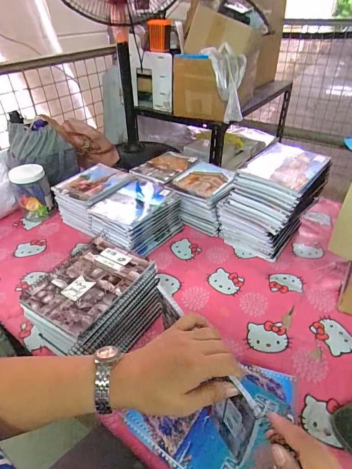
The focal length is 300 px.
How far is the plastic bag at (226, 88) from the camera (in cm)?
108.4
